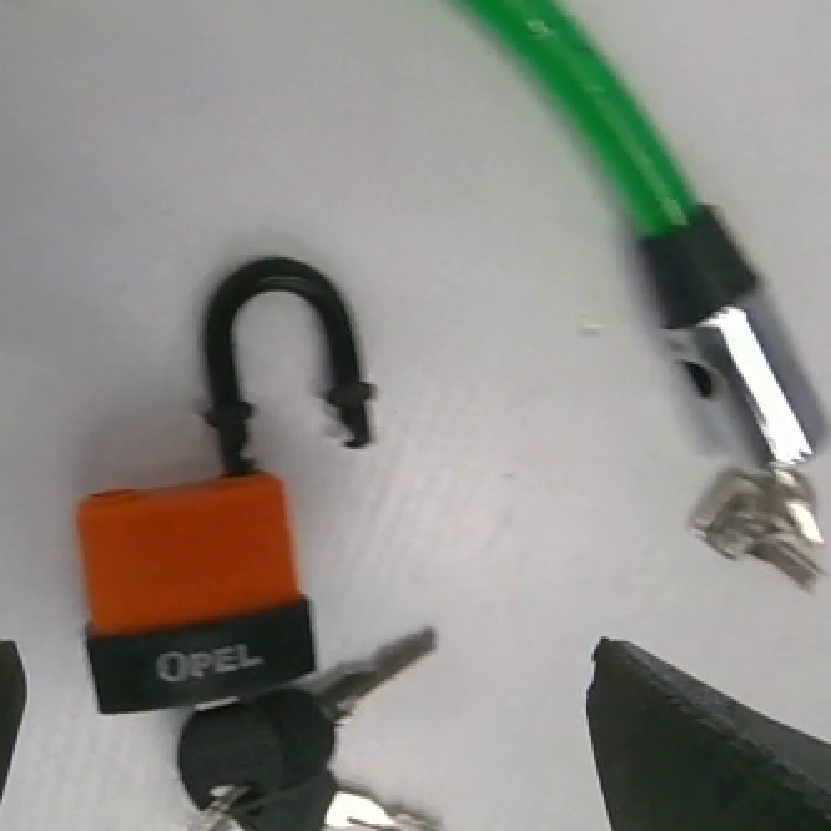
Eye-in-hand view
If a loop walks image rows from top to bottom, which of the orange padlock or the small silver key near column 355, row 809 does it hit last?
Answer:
the small silver key
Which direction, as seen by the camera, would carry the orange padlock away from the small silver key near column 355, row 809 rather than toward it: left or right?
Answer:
left
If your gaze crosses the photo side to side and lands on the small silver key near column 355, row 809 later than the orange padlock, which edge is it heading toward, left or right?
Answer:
right
